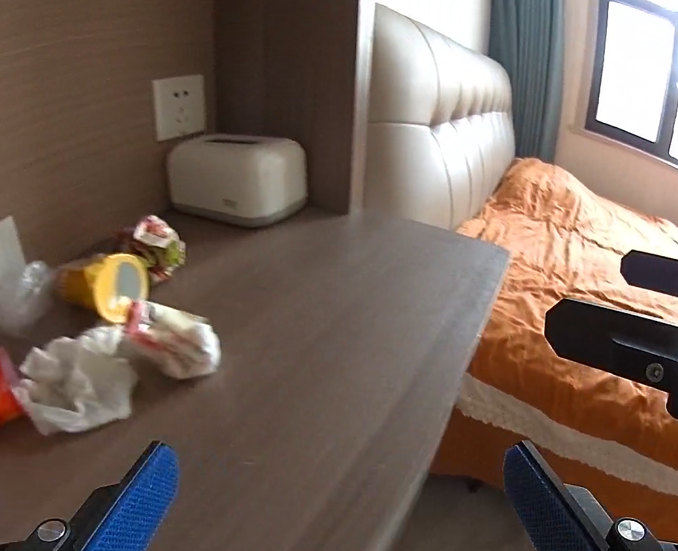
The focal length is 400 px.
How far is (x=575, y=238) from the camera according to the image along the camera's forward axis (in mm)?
1229

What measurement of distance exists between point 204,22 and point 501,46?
201.4cm

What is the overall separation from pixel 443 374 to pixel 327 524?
5.34 inches

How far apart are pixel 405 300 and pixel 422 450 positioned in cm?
15.4

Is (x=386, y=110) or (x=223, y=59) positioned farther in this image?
(x=386, y=110)

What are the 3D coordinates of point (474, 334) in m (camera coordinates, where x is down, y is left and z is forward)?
(0.045, -0.108, 0.306)

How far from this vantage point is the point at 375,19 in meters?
0.64

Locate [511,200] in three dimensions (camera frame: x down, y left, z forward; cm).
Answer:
(-30.3, -65.6, 142.9)

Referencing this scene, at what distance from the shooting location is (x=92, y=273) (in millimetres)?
264

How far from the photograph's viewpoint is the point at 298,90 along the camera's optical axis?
1.546 ft

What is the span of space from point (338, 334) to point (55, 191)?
35.4cm

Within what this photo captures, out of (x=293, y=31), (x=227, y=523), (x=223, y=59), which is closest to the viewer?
(x=227, y=523)

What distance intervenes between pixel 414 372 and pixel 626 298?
3.224ft

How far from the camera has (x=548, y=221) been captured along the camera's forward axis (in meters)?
1.34

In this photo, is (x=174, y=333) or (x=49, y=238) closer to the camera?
(x=174, y=333)

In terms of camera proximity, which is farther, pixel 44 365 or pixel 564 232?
pixel 564 232

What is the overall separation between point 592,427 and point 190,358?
0.74m

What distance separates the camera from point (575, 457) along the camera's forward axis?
2.167 feet

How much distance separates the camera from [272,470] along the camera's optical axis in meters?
0.19

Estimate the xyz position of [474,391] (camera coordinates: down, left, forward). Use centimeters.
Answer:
(21.9, -26.6, 72.9)

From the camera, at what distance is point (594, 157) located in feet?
6.49

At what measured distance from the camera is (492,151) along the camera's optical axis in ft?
4.46

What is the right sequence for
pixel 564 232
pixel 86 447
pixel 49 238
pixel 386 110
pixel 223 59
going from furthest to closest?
pixel 564 232
pixel 386 110
pixel 223 59
pixel 49 238
pixel 86 447
